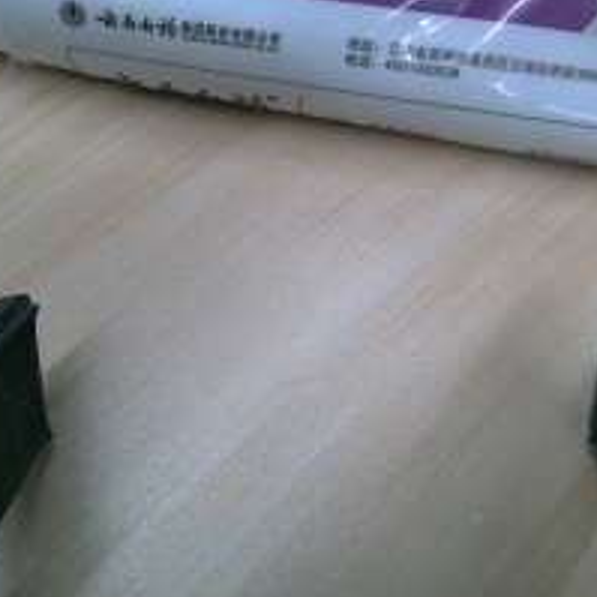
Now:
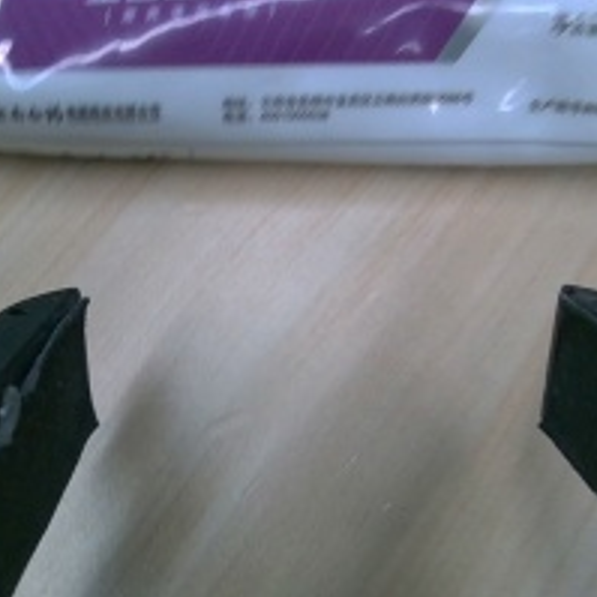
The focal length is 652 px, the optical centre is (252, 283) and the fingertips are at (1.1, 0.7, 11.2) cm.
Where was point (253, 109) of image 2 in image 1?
[379, 54]
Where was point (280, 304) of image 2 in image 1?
[373, 273]
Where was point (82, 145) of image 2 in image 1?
[186, 75]
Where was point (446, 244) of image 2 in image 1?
[565, 243]
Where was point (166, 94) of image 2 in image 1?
[290, 23]
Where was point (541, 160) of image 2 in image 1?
out of view
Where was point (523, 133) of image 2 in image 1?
out of view
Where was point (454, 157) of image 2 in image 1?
[586, 145]
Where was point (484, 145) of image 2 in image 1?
out of view
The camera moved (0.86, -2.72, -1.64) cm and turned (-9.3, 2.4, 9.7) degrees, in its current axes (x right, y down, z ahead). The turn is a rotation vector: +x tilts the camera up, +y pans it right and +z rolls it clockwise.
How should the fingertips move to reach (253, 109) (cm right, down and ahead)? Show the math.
Match in image 1: (379, 54)
Lens distortion: small
Without the rotation = (379, 54) rotated by (9.3, -2.4, -9.7) degrees = (307, -89)
Parallax in y = -89 - 109 = -198 px
Pixels from centre = -89 - 283 = -372 px
Depth = (focal length · move down - pixels from centre · move ahead) / parallax = (652 · (-2.72) - (-372) · (-1.64)) / (-198) = (-1773.44 - 610.08) / (-198) = -2383.52 / (-198) = 12.0 cm
Right of the camera = (x - centre x) · depth / focal length = (253 - 252) · 12.0 / 652 = 0.0 cm
Down from the camera = (y - centre y) · depth / focal length = (109 - 283) · 12.0 / 652 = -3.2 cm
Offset = (right, down, depth) - fingertips = (0.0, -3.2, 12.0) - (1.1, 0.7, 11.2) = (-1.1, -3.9, 0.8) cm
Is that point where the fingertips would close? no
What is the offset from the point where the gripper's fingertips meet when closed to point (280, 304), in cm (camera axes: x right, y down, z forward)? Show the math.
Match in image 1: (373, 273)
Lens distortion: small
Without the rotation = (373, 273) rotated by (9.3, -2.4, -9.7) degrees = (334, 149)
Parallax in y = 149 - 304 = -155 px
Pixels from centre = 149 - 283 = -134 px
Depth = (focal length · move down - pixels from centre · move ahead) / parallax = (652 · (-2.72) - (-134) · (-1.64)) / (-155) = (-1773.44 - 219.76) / (-155) = -1993.2 / (-155) = 12.9 cm
Right of the camera = (x - centre x) · depth / focal length = (280 - 252) · 12.9 / 652 = 0.6 cm
Down from the camera = (y - centre y) · depth / focal length = (304 - 283) · 12.9 / 652 = 0.4 cm
Offset = (right, down, depth) - fingertips = (0.6, 0.4, 12.9) - (1.1, 0.7, 11.2) = (-0.5, -0.3, 1.7) cm
Is that point where the fingertips would close? no
